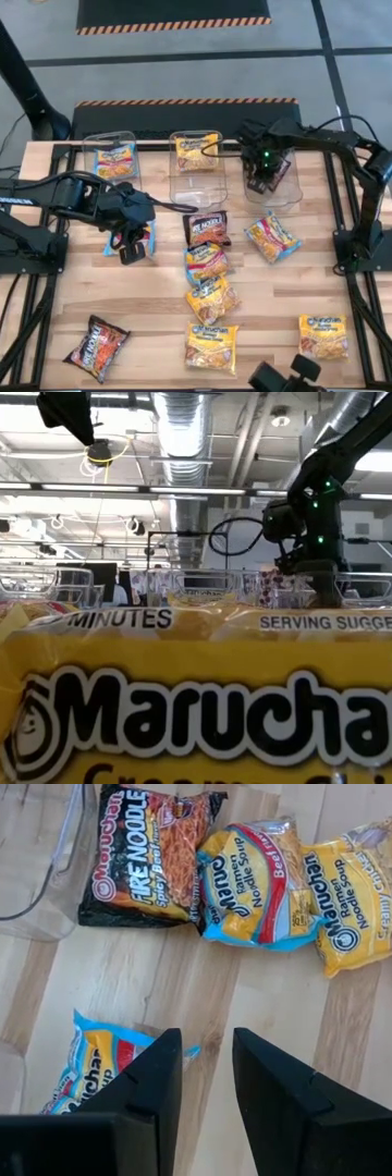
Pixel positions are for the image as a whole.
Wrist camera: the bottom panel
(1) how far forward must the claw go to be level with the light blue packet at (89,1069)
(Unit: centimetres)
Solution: 15.2 centimetres
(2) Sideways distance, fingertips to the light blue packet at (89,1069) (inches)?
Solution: left: 3.2 inches
